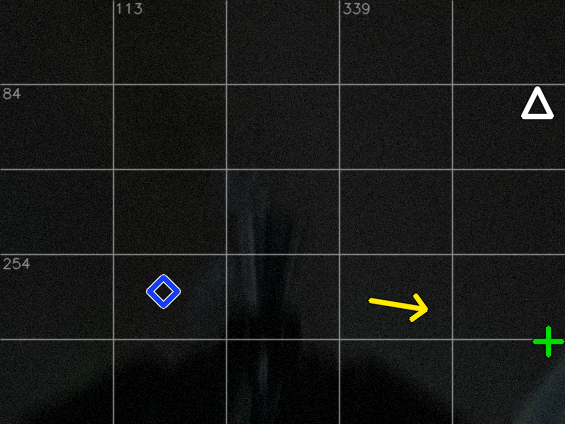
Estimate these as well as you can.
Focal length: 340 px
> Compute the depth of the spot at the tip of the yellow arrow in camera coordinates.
52.2 centimetres.
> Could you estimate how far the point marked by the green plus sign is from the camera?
66.1 centimetres.
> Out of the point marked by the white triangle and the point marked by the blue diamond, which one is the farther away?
The point marked by the blue diamond.
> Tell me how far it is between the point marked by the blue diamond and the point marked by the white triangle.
44.2 centimetres.
